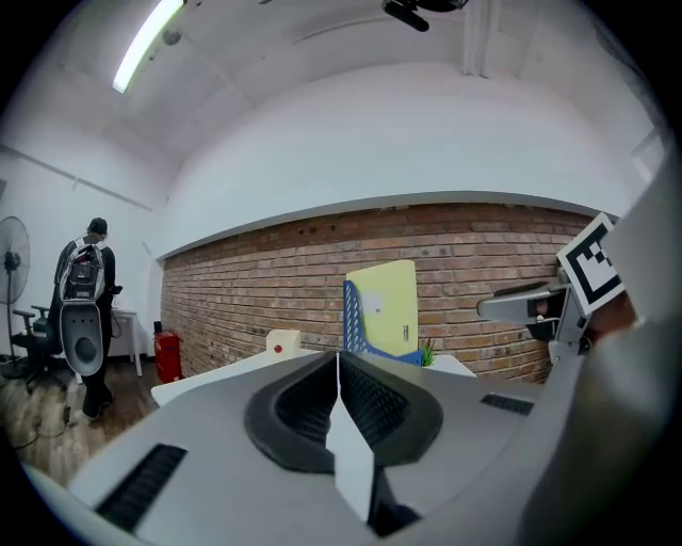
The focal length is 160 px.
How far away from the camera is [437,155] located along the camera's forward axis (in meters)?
0.60

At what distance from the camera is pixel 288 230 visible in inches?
36.36

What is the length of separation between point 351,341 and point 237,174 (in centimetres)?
139.2

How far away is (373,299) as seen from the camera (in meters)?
0.43

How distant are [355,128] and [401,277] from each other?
94.5cm

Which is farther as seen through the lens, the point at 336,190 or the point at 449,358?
the point at 336,190

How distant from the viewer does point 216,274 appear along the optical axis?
3.558 feet

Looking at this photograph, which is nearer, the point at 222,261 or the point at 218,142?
the point at 222,261

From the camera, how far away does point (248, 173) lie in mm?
955

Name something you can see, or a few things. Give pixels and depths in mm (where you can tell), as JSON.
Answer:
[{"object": "folder", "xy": [384, 309], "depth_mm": 393}, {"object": "person", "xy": [108, 271]}]

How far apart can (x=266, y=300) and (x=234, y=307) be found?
0.992 feet

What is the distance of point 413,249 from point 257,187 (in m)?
1.00

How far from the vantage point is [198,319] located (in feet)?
3.62

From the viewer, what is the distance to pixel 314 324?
31.07 inches

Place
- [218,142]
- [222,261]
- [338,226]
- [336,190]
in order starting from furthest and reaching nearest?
[218,142], [222,261], [338,226], [336,190]

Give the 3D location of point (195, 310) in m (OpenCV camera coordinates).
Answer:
(-1.290, 0.337, 1.133)

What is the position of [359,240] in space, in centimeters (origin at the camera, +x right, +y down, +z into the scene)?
(9.8, -16.3, 78.7)

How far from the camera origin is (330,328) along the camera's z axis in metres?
0.76
